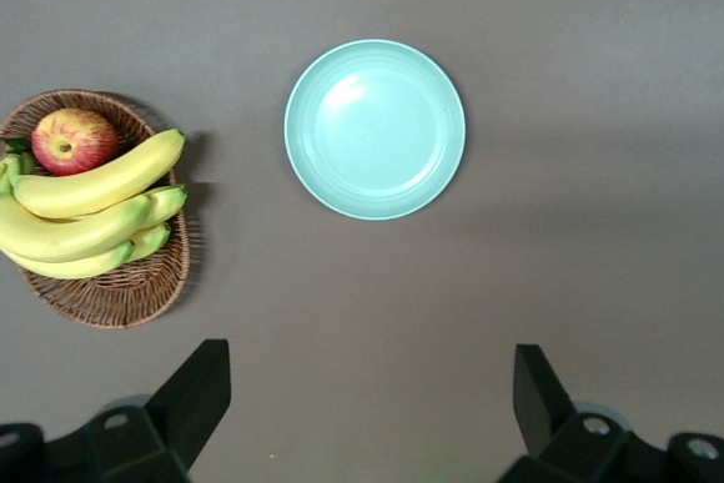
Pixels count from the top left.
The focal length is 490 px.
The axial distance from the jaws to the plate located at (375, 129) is 40 cm.
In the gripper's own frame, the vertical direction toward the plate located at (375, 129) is up.
